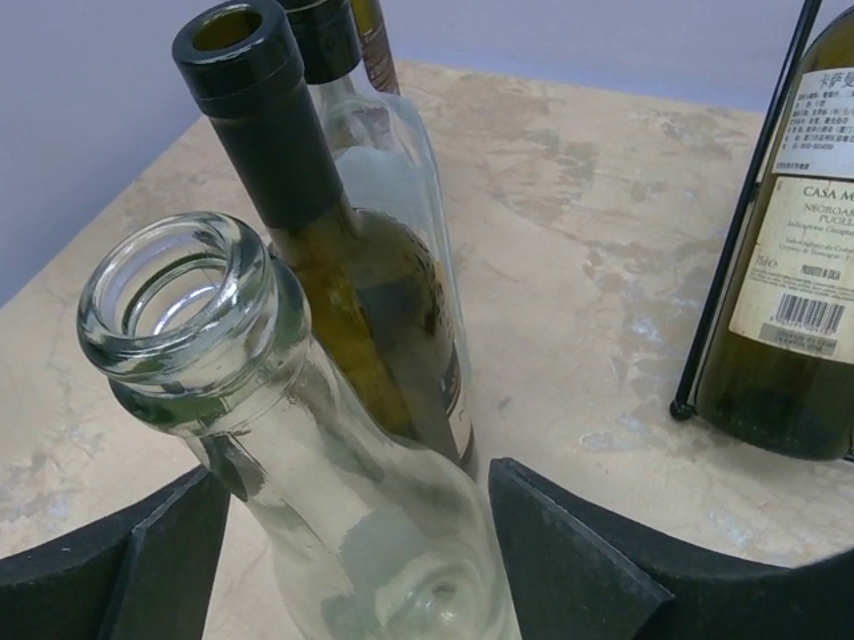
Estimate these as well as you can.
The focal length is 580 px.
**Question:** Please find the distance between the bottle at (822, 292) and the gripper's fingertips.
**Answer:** About 0.243 meters

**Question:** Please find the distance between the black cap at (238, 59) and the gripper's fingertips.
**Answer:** About 0.102 meters

